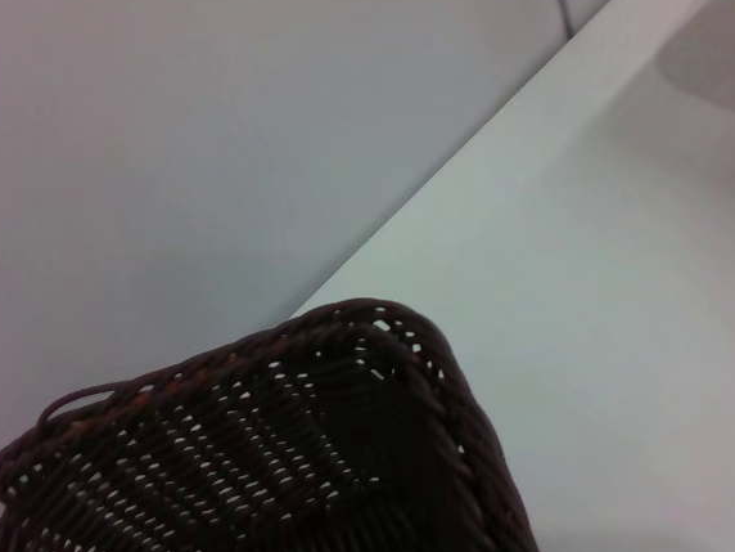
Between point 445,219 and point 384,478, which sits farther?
point 445,219

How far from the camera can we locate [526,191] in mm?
399

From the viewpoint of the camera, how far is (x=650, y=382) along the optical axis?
12.52 inches

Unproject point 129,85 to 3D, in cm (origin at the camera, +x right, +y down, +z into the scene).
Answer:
(-9.1, -7.3, 29.9)

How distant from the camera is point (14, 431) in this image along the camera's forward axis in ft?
1.099

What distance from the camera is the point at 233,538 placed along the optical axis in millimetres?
338

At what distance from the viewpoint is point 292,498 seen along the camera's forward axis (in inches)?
13.08

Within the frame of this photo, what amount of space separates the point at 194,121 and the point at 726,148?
0.241 m

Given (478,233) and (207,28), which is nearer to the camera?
(207,28)

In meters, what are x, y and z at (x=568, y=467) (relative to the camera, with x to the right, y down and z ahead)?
(0.079, 0.075, 0.311)

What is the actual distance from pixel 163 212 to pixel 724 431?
238 mm

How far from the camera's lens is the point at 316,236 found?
1.308 feet

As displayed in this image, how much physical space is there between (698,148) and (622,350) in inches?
4.41

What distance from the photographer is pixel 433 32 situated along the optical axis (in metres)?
0.389

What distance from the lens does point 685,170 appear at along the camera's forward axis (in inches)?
14.58

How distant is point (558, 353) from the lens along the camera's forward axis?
340 millimetres

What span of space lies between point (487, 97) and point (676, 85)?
0.095m

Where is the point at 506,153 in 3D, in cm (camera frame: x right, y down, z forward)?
(7.4, -6.5, 41.9)

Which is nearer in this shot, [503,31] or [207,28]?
[207,28]

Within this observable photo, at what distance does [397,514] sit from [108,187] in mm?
176

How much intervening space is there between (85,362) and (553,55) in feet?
0.998
